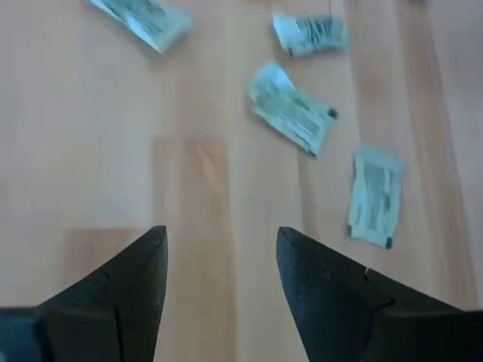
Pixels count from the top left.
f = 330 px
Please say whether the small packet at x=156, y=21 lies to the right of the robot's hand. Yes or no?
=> No.
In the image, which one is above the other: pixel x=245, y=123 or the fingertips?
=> Pixel x=245, y=123.
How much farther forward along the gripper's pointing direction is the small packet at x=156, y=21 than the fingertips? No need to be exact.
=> 0.10 m.
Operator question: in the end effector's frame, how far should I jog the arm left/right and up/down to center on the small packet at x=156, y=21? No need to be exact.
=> Left: 0.03 m, up: 0.08 m.
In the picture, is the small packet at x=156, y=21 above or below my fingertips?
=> Above.
